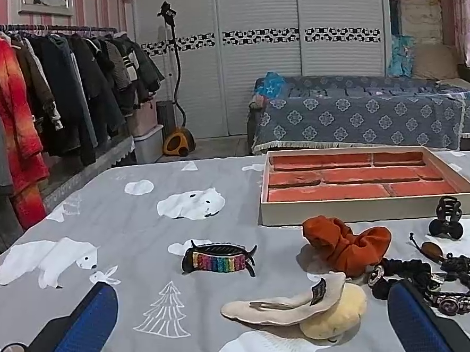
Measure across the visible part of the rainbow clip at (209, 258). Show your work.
True span ≈ 8.0 cm
Edges: (183, 257), (254, 260)
Span in the image = sqrt((254 - 183)^2 + (260 - 257)^2) = 71 px
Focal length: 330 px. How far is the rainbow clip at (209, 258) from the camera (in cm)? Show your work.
Distance = focal length * true span / span in the image = 330 * 8.0 / 71 = 37.2 cm
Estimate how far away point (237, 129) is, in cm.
381.4
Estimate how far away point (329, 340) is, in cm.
25.0
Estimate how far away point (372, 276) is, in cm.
31.2
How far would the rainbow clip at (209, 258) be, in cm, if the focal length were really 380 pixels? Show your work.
Distance = focal length * true span / span in the image = 380 * 8.0 / 71 = 42.8 cm
